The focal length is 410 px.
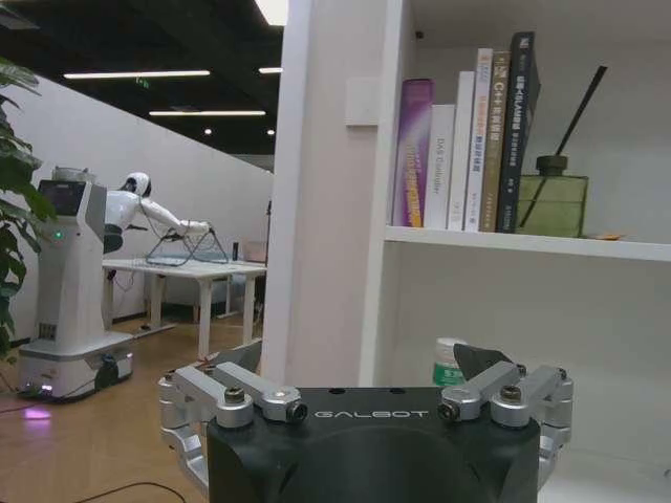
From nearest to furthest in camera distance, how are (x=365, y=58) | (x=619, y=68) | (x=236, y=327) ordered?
1. (x=619, y=68)
2. (x=365, y=58)
3. (x=236, y=327)

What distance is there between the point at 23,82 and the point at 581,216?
2321mm

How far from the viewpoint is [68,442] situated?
1.924 meters

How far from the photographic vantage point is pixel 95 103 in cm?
370.1

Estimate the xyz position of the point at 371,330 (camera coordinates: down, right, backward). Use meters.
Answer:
(0.095, 0.046, -0.524)

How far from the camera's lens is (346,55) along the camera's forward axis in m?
0.778

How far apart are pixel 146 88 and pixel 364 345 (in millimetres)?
7721

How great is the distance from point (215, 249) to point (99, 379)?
163.1 centimetres

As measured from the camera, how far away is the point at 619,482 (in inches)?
23.64

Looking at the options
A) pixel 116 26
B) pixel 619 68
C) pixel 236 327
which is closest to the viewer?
pixel 619 68

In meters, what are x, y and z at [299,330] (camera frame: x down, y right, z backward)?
(0.148, -0.072, -0.819)

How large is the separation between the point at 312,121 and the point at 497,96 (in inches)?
14.76

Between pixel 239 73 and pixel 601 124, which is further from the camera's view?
pixel 239 73

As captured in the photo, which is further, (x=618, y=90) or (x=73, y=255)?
(x=73, y=255)

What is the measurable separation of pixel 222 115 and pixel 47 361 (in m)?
5.549

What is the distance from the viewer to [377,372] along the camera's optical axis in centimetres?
57.4

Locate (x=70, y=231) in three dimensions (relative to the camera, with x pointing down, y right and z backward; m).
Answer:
(-0.138, -1.472, -2.285)

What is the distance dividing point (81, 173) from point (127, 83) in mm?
5482

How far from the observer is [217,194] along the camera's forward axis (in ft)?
17.895

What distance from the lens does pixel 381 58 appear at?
2.495 feet

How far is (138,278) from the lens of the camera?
4.191 meters

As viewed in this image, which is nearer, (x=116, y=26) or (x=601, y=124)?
(x=601, y=124)

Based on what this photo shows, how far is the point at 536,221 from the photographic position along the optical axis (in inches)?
22.89
